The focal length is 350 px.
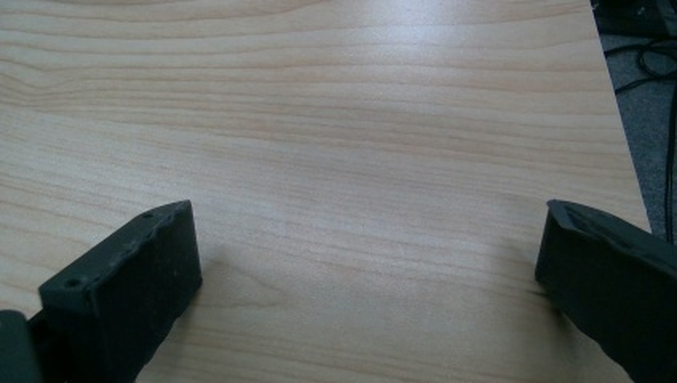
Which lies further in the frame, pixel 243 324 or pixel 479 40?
pixel 479 40

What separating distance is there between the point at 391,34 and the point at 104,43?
0.12m

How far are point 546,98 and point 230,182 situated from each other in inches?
4.48

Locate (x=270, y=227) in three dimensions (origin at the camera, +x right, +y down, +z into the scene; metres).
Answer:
(-0.020, 0.011, 0.102)

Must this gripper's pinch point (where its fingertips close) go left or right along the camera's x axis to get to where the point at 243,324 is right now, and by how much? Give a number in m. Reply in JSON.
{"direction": "left", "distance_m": 0.033}

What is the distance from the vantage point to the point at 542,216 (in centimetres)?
10.4

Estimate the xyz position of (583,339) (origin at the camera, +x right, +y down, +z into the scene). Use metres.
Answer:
(0.063, 0.038, 0.088)

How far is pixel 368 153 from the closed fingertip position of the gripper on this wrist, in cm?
1.9

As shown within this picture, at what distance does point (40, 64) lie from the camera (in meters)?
0.13

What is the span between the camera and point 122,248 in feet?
0.20

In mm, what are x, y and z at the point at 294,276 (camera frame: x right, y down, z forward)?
(-12, 24, 96)

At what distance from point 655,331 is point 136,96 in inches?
6.06

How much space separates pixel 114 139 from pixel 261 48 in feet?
0.20

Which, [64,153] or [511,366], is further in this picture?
[64,153]

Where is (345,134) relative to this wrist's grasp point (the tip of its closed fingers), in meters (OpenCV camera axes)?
(-0.006, -0.025, 0.004)

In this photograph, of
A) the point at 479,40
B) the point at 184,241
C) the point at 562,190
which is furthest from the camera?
the point at 479,40

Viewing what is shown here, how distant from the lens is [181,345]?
0.09 m

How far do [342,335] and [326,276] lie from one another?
0.02 m

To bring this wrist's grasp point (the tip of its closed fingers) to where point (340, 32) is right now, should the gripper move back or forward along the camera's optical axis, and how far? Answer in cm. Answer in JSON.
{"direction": "forward", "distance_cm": 2.7}

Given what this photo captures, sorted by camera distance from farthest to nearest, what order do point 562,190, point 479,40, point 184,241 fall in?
point 479,40 → point 562,190 → point 184,241

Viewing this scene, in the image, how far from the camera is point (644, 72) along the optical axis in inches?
41.00

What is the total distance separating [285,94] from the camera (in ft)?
0.41

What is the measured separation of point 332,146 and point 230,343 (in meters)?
0.07

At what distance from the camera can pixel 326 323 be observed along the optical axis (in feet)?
0.30

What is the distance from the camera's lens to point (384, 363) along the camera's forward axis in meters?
0.09

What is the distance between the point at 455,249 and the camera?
0.325ft
